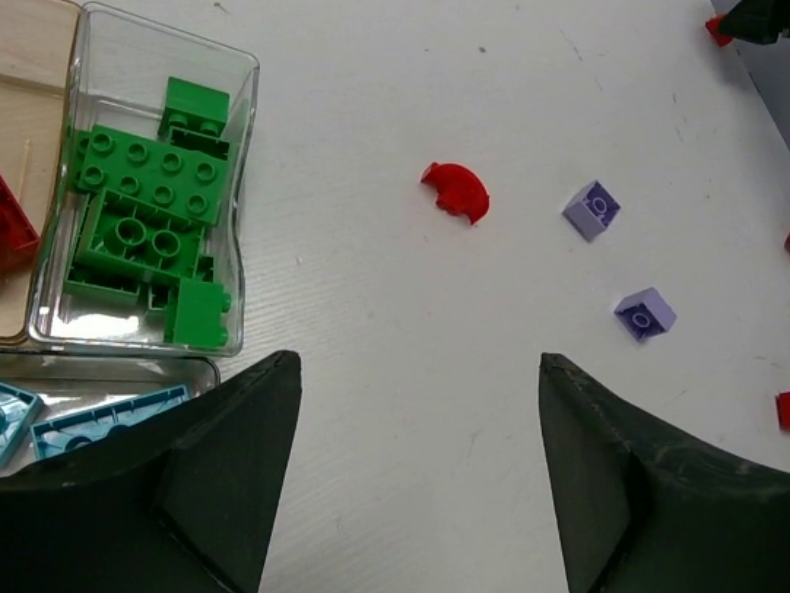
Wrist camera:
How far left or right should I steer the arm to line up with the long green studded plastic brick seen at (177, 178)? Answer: 12.2 cm to the left
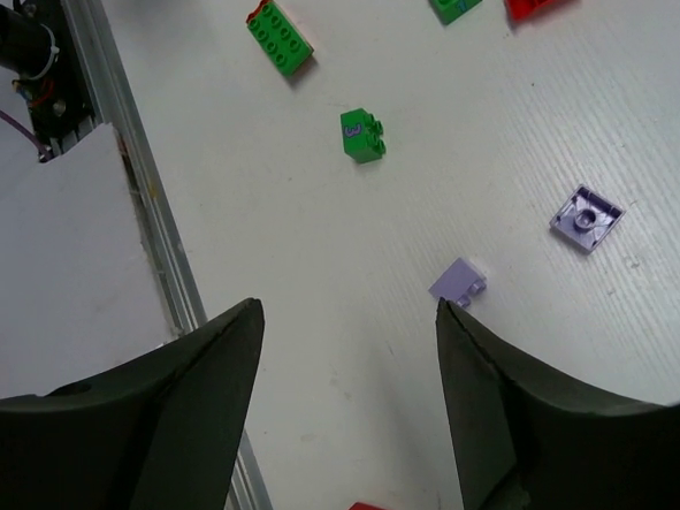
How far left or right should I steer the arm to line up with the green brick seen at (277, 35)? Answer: 7.3 cm to the left
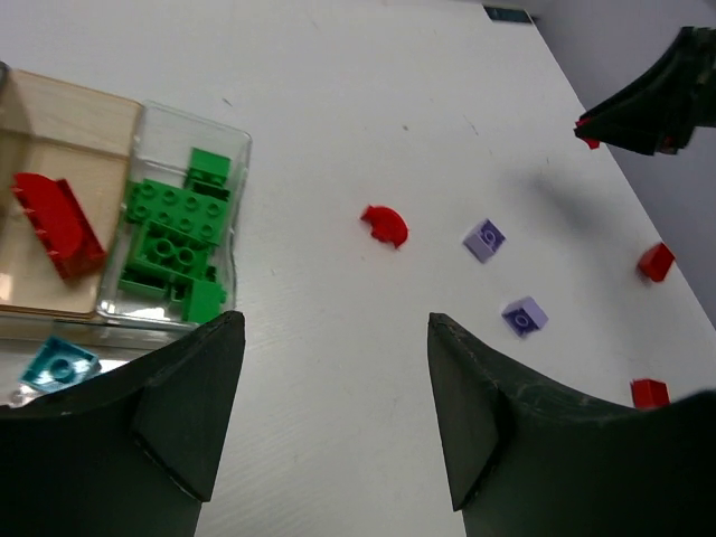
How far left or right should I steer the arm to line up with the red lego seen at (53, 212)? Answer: 18.0 cm to the left
